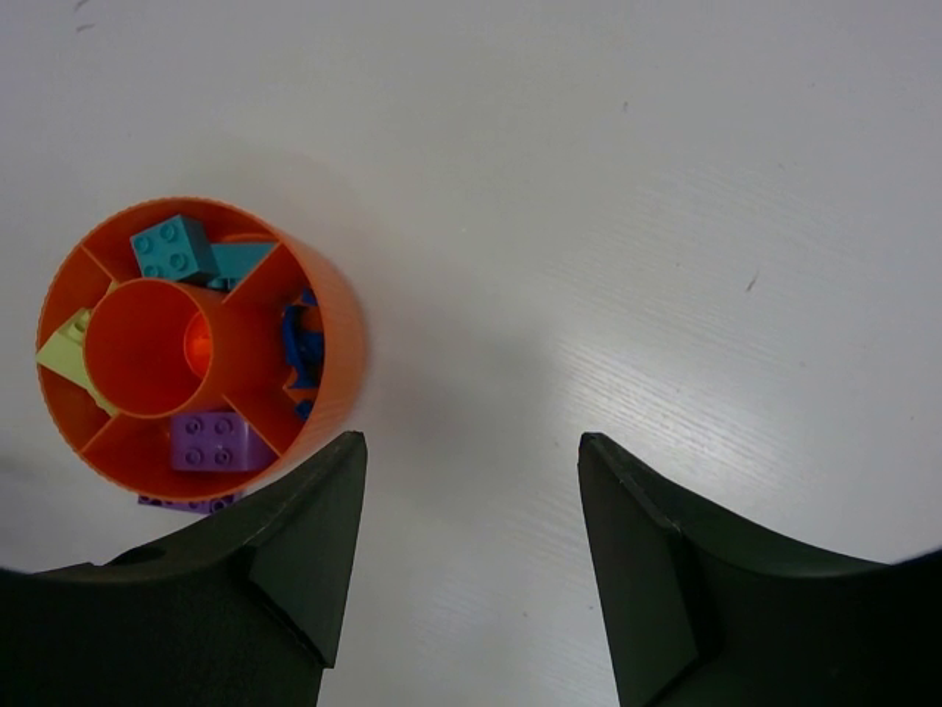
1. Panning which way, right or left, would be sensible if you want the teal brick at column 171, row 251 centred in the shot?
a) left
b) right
a
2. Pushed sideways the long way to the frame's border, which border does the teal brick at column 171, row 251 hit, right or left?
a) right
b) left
a
